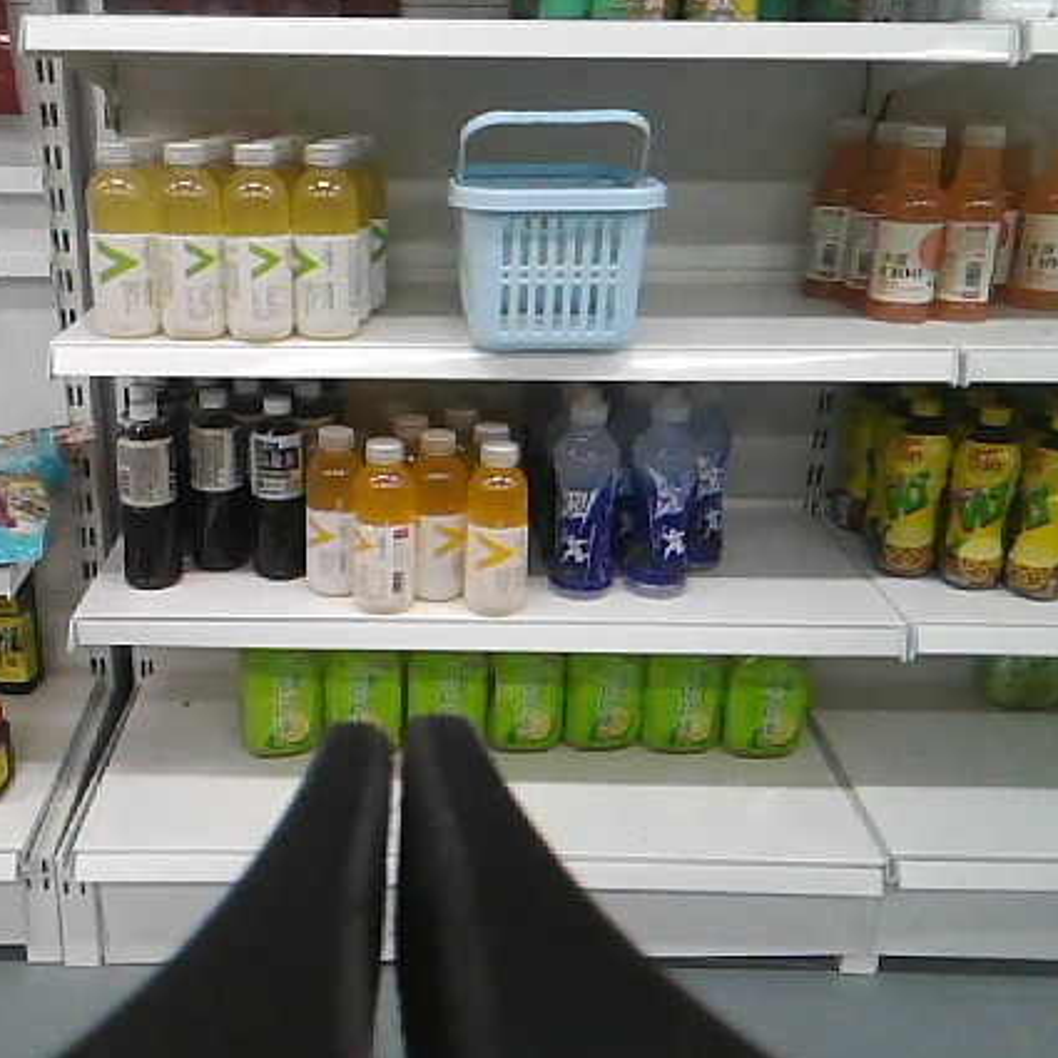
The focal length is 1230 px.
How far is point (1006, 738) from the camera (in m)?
1.570
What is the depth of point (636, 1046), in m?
0.067
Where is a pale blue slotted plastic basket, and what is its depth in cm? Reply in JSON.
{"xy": [553, 235], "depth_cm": 112.4}
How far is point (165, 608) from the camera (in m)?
1.331
